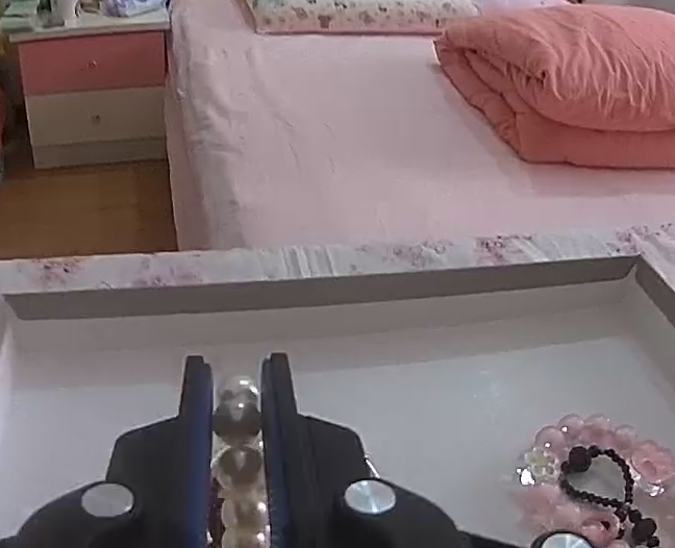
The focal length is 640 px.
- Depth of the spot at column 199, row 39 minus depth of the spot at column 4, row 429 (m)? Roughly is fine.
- Roughly 1.31 m farther from the camera.
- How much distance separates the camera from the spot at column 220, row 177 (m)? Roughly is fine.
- Close to 1.04 m.
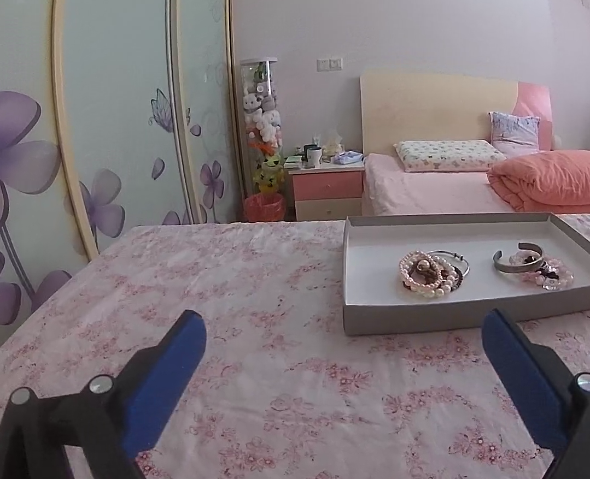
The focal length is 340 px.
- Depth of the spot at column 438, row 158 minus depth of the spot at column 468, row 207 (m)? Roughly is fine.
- Roughly 0.46 m farther from the camera.
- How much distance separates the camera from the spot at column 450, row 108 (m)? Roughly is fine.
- Close to 2.00 m.
